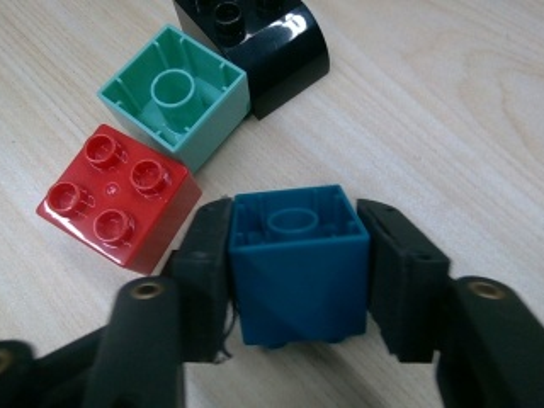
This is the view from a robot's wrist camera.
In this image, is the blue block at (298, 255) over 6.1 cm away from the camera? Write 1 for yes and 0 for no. 1
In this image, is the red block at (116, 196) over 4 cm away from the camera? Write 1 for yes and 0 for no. 1
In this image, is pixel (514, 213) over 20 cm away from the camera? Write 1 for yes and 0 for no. 0
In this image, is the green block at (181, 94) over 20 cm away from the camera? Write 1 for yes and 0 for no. 0
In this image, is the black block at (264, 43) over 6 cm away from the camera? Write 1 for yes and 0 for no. 1
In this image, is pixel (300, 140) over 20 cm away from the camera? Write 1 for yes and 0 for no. 0
